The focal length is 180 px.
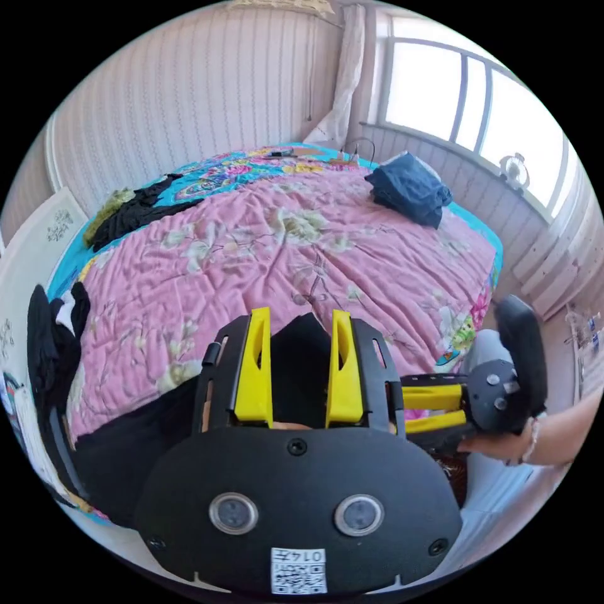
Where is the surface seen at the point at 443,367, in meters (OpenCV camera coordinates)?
(0.301, 0.128, 0.303)

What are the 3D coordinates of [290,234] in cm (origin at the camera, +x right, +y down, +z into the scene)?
(-4.3, -21.3, 48.7)

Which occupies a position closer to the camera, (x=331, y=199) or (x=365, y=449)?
(x=365, y=449)

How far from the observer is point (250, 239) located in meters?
0.47

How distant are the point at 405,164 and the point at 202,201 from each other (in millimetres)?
904

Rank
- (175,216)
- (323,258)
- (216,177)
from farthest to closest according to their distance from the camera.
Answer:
1. (216,177)
2. (175,216)
3. (323,258)

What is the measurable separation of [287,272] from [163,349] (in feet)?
1.02

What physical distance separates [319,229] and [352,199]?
280mm

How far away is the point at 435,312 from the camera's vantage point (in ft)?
1.12

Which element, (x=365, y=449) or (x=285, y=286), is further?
(x=285, y=286)

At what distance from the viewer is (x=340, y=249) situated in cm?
44.1

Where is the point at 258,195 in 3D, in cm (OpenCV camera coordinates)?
(-18.5, -44.3, 60.4)

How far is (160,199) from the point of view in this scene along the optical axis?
2.421 feet

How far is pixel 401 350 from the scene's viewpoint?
0.29 m

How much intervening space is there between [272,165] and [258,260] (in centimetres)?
98.0

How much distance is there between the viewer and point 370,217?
55.4 cm

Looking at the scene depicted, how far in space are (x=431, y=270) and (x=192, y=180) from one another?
4.700 ft

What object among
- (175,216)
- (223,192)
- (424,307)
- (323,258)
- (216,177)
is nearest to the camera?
(424,307)

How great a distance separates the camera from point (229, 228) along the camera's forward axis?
1.634 feet

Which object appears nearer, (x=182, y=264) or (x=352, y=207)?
(x=182, y=264)

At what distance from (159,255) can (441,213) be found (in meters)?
1.03

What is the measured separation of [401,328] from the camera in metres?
0.32

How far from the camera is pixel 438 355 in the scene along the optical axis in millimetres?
299
